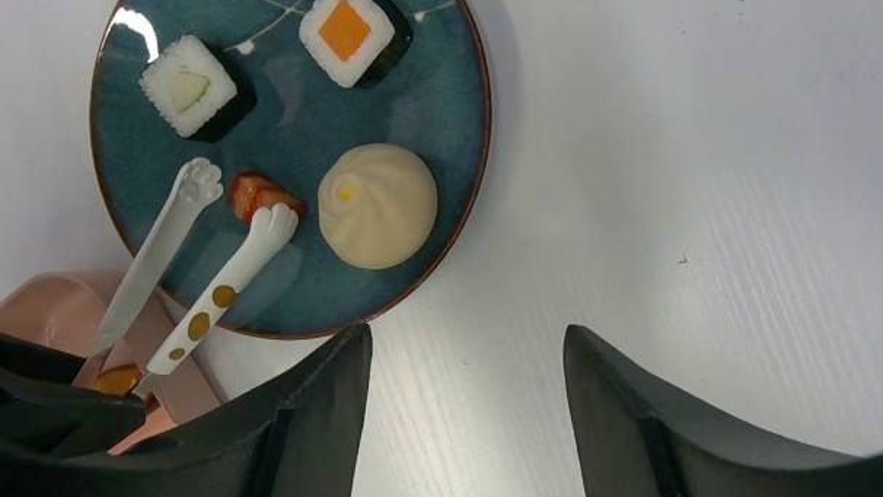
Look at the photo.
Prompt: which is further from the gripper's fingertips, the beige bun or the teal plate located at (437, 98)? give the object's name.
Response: The teal plate

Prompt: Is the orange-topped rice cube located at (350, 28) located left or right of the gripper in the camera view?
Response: Left

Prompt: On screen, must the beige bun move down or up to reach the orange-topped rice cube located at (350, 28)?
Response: Up

